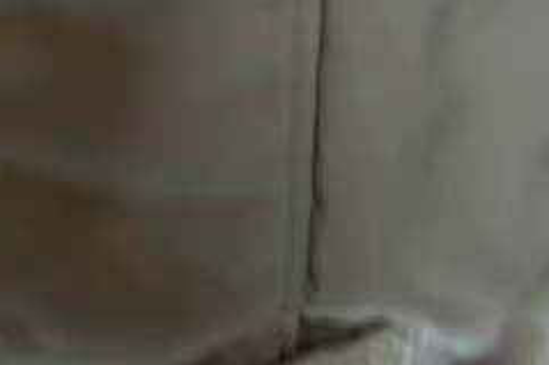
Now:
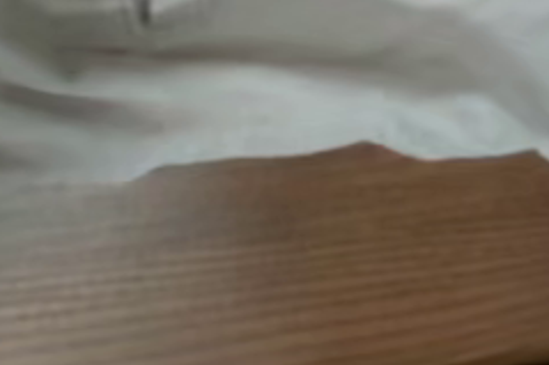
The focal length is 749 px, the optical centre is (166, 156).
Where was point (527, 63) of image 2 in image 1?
out of view
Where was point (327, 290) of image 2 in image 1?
out of view
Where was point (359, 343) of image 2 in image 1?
out of view
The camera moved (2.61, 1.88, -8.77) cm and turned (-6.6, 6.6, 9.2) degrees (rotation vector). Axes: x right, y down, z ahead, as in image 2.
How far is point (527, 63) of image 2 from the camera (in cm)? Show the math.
Same point in image 1: out of view, so can't triangulate
Estimated depth ≈ 22.9 cm
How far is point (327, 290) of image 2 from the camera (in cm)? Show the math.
Same point in image 1: out of view, so can't triangulate
Estimated depth ≈ 25.9 cm
